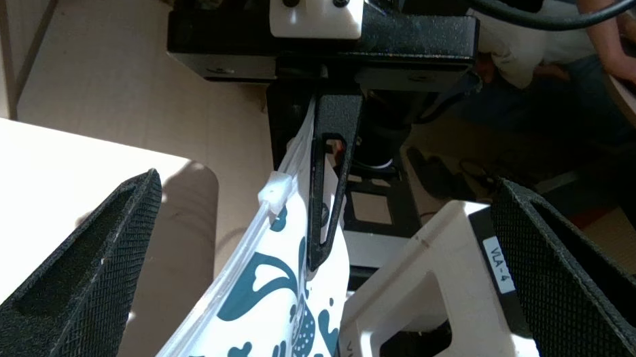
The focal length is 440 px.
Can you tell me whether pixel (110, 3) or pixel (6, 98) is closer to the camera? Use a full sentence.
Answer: In the depth comparison of pixel (110, 3) and pixel (6, 98), the closer one is pixel (6, 98).
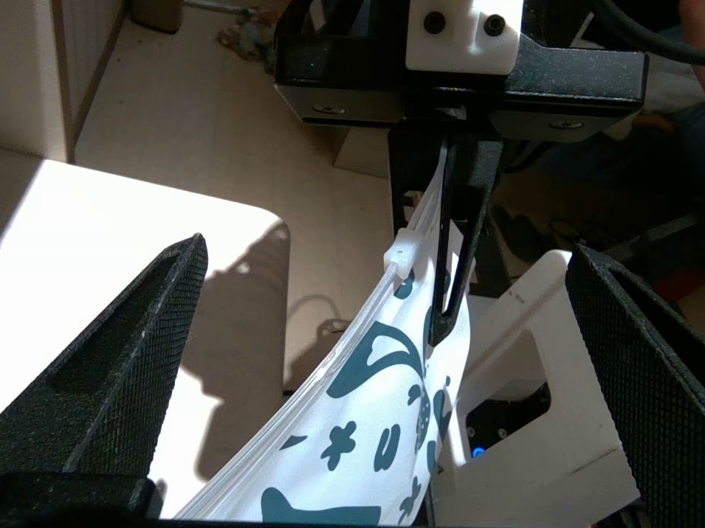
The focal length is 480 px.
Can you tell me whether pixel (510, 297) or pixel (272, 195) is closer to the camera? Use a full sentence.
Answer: In the depth comparison of pixel (510, 297) and pixel (272, 195), the closer one is pixel (510, 297).
